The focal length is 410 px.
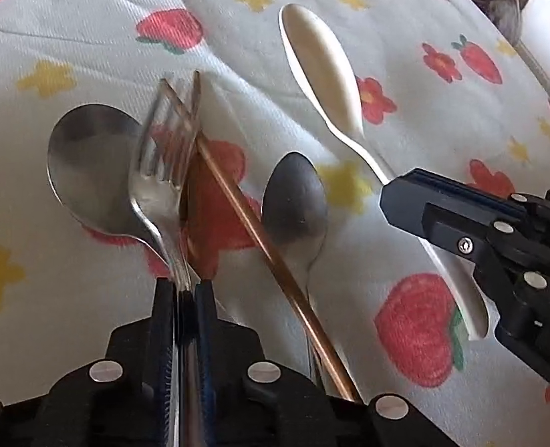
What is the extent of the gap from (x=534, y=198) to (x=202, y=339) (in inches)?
5.25

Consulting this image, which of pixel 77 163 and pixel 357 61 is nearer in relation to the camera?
pixel 77 163

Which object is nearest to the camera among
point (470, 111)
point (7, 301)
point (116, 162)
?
point (7, 301)

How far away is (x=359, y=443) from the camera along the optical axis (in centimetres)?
7.1

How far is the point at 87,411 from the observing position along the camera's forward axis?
0.063 metres

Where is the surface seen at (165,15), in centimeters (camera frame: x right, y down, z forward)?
(-5.5, -11.2, 19.6)

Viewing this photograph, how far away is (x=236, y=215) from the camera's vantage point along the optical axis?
0.158 meters

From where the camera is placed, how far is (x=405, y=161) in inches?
7.99

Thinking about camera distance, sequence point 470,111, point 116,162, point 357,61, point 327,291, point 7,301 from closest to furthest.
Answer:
point 7,301 < point 116,162 < point 327,291 < point 357,61 < point 470,111

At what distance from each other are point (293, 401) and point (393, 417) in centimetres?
2.0

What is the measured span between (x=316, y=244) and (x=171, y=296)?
0.228 ft

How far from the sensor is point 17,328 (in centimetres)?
11.3

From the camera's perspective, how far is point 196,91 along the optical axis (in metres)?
0.178

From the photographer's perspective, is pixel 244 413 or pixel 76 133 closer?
pixel 244 413

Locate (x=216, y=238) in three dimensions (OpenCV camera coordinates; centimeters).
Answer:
(-2.2, 0.6, 15.1)

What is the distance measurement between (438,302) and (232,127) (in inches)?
4.76

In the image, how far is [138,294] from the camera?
133 millimetres

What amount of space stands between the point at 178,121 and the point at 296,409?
0.125 meters

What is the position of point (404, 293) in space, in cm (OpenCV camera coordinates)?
(5.6, 3.0, 16.9)

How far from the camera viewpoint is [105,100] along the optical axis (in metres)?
0.161

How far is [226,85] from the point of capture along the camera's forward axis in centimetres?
18.5

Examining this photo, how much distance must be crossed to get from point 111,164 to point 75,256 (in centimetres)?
3.5
